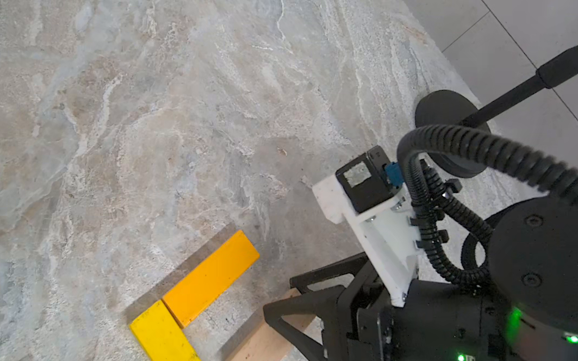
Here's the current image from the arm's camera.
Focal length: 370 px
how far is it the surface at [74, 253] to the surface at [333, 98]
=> It's about 32.4 cm.
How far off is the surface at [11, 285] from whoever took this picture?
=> It's about 22.7 cm away.
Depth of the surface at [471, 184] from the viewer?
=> 51.5 cm, roughly.
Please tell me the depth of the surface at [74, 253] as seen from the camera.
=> 25.6 cm or so.
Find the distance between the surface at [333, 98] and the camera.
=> I'd estimate 45.4 cm.
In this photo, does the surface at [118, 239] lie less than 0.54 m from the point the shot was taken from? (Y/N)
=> Y
